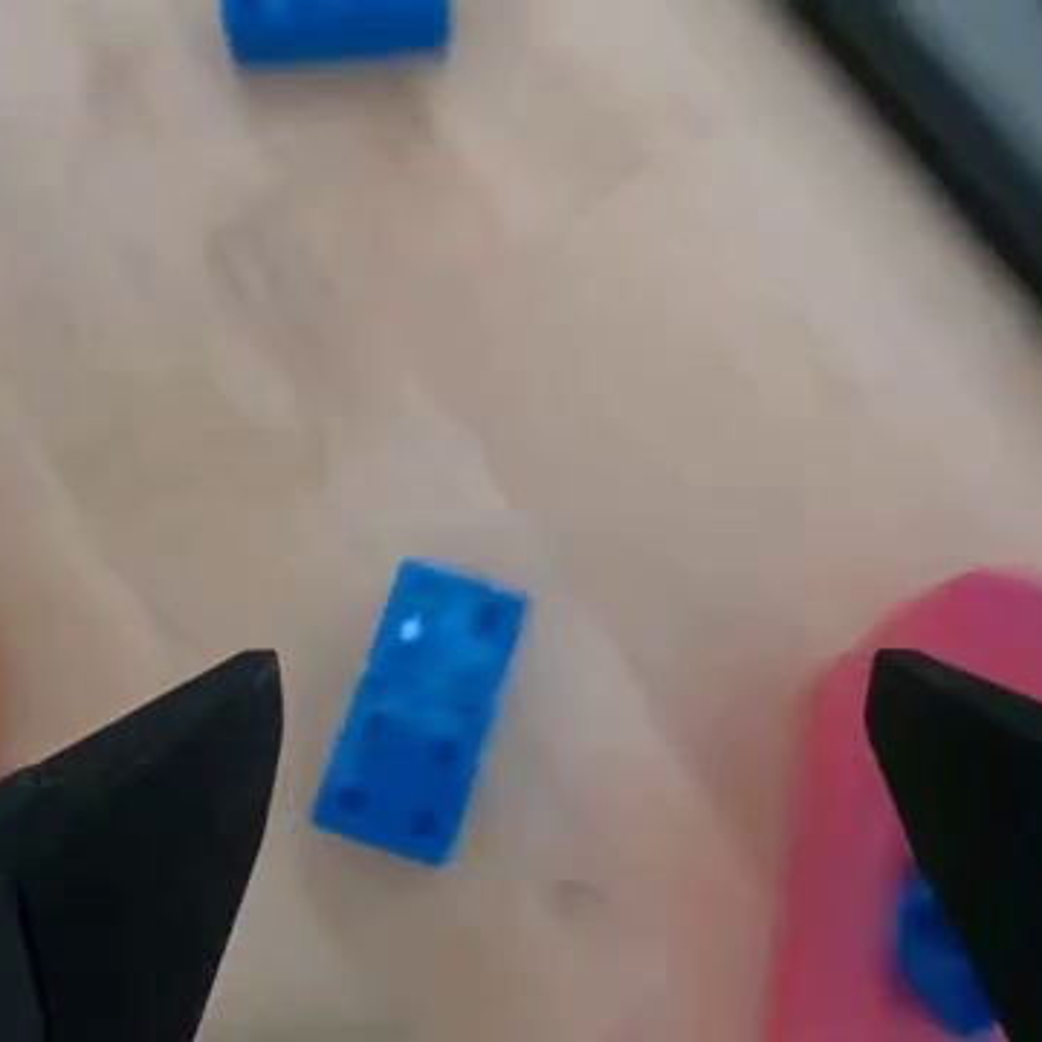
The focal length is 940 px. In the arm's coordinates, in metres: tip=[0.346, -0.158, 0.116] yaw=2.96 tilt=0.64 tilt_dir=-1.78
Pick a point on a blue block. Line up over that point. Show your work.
Blue block: at (426, 699)
Going straight down, the gripper lands at: (514, 738)
Gap right in the image ≈ -0.021 m
Gap up in the image ≈ 0.007 m
Image right, in the arm's axes = (cos(yaw), sin(yaw)) = (cos(2.96), sin(2.96)) = (-0.984, 0.181)
Image up, in the arm's axes = (-sin(yaw), cos(yaw)) = (-0.181, -0.984)
Move = gap right × image right + gap up × image up = -0.021 × (-0.984, 0.181) + 0.007 × (-0.181, -0.984) = (0.019, -0.011) m
Target = tip + move = (0.346, -0.158) + (0.019, -0.011) = (0.365, -0.169) m
Distance to move = √(0.019² + (-0.011)²) = 0.022 m
Lined up to begin with (within 0.02 m)? 0.022 ≥ 0.02, so no
